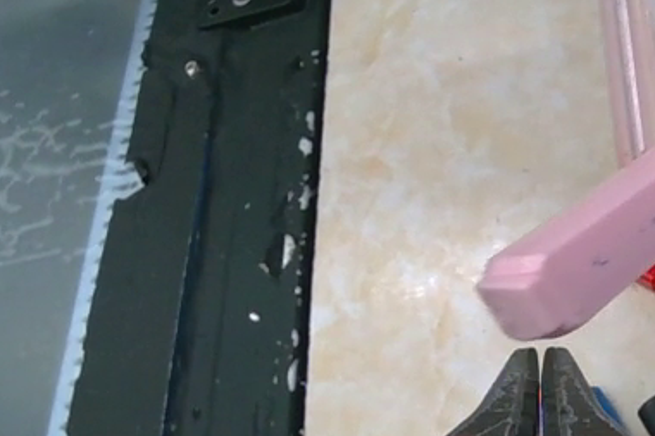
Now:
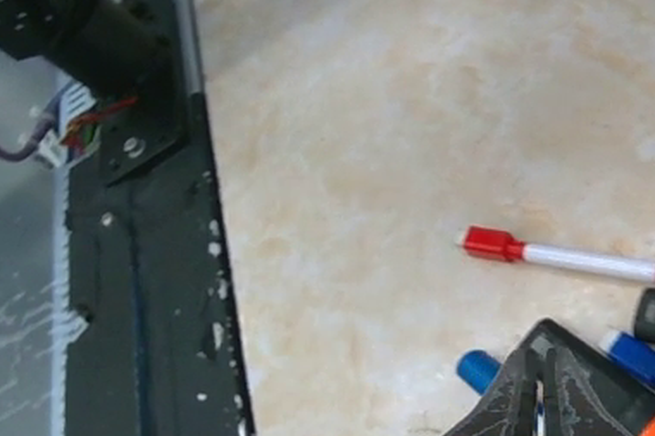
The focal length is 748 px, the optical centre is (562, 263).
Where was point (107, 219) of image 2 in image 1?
[191, 69]
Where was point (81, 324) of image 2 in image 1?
[136, 182]
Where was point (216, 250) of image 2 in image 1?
[307, 148]
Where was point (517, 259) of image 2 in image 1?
out of view
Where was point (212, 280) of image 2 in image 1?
[295, 182]
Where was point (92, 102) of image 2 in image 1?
out of view
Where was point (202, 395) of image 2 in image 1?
[255, 315]
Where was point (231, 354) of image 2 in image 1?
[298, 279]
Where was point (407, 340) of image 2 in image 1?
[508, 338]
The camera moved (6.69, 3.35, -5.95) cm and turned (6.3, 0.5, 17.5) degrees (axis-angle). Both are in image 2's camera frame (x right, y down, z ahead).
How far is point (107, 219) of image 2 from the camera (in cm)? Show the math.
Match in image 1: (191, 69)
Lens distortion: small
With the camera's turn undone = (191, 69) rotated by (-6.3, -0.5, -17.5) degrees = (160, 272)
Parallax in x = 160 - 107 = 53 px
Pixels from centre = 160 - 562 = -402 px
Depth = (focal length · move right - pixels from centre · move ahead) / parallax = (748 · 6.69 - (-402) · (-5.95)) / 53 = (5004.12 - 2391.9) / 53 = 2612.22 / 53 = 49.3 cm
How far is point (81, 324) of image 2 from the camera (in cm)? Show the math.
Match in image 1: (136, 182)
Lens distortion: small
With the camera's turn undone = (136, 182) rotated by (-6.3, -0.5, -17.5) degrees = (134, 397)
Parallax in y = 397 - 324 = 73 px
Pixels from centre = 397 - 263 = 134 px
Depth = (focal length · move down - pixels from centre · move ahead) / parallax = (748 · 3.35 - 134 · (-5.95)) / 73 = (2505.8 - (-797.3)) / 73 = 3303.1 / 73 = 45.2 cm
